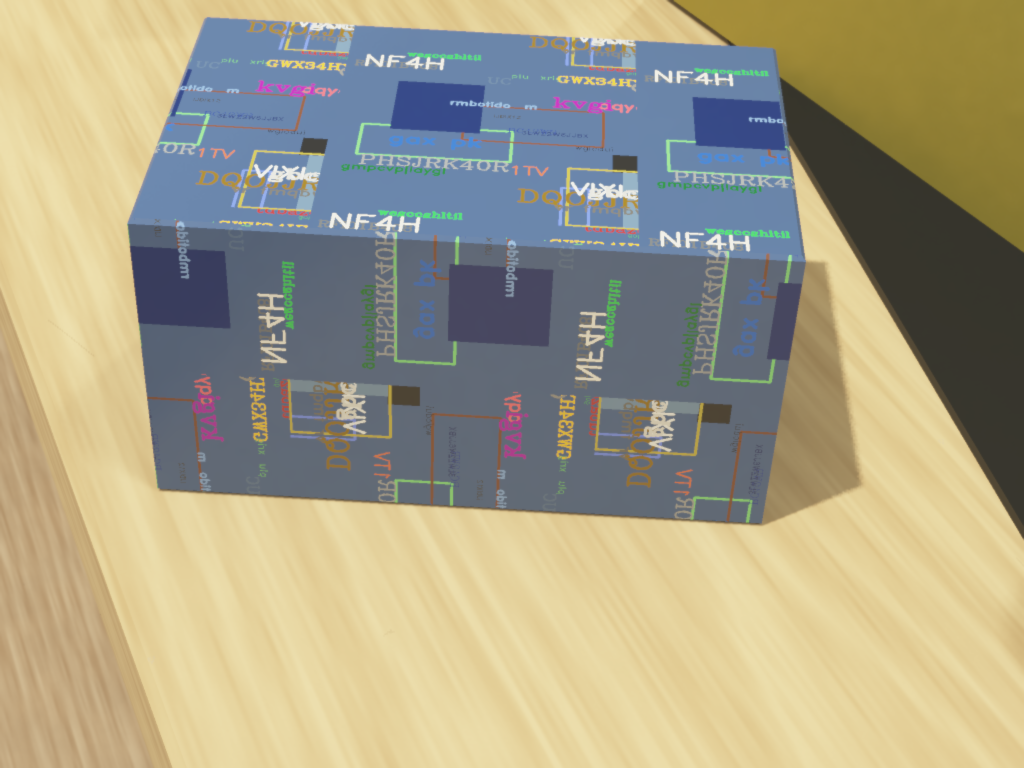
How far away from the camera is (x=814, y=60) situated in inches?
19.14

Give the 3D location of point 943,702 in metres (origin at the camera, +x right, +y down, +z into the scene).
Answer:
(0.078, 0.058, 0.329)

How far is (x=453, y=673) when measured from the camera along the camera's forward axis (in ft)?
1.081

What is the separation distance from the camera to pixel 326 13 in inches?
20.71

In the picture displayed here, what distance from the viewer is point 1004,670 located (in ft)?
1.100

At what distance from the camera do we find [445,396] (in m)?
0.346

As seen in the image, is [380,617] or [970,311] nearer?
[380,617]

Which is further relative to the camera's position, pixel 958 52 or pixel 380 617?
pixel 958 52

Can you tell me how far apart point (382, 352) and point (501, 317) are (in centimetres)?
2.4

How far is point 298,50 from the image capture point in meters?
0.374

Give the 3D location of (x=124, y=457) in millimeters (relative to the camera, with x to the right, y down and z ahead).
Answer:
(-79, 15, 372)

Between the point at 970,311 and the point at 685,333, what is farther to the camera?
the point at 970,311

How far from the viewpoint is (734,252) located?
32.3 cm

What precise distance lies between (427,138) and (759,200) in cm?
6.5

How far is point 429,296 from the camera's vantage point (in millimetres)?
331

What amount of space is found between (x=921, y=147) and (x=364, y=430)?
0.184 metres

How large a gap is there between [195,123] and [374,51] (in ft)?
0.148
